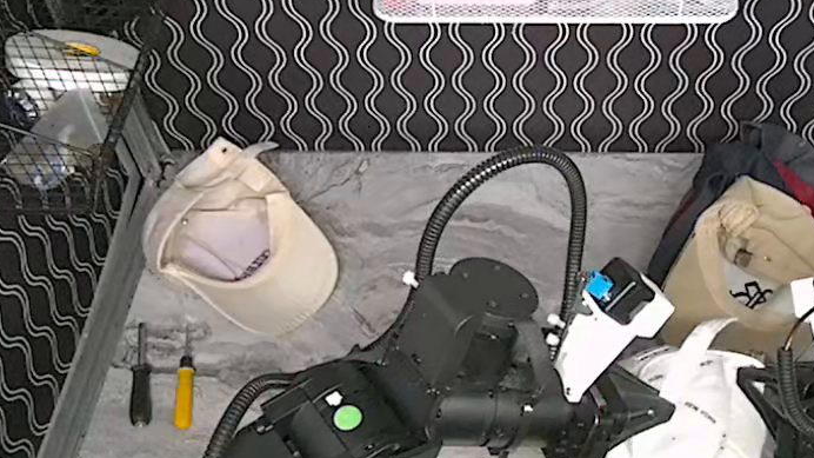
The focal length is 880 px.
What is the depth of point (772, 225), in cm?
101.3
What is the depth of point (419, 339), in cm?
50.9
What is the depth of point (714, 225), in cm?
100.6
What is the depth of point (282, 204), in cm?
110.8
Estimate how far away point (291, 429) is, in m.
0.50
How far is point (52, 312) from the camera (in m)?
1.03
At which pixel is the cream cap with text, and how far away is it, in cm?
(222, 231), 113.8 cm
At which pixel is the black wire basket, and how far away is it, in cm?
(40, 61), 80.9 cm
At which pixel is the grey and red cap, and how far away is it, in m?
(786, 161), 1.166 m
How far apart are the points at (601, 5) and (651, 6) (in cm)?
5.2
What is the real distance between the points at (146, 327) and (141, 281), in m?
0.08
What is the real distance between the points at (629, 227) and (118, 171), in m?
0.72
